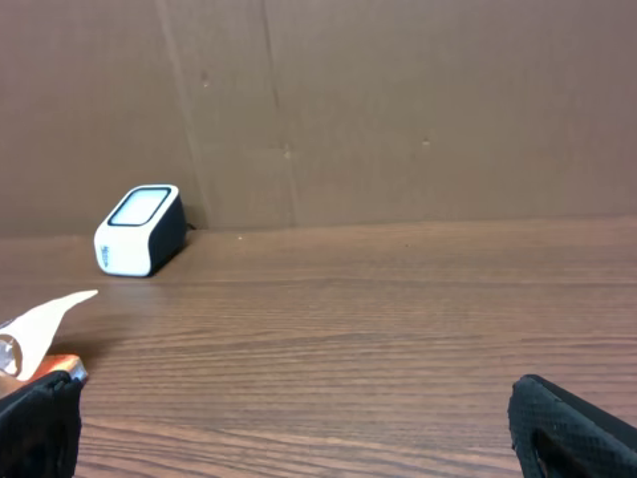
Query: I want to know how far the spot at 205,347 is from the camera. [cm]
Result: Around 41.9 cm.
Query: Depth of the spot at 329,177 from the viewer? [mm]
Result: Maybe 628 mm.
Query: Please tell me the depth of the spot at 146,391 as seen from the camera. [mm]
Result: Looks like 371 mm.
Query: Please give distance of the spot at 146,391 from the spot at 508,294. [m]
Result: My estimate is 0.361 m.
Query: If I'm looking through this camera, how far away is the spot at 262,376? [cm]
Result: It's about 37.4 cm away.
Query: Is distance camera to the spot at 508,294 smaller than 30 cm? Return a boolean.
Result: false
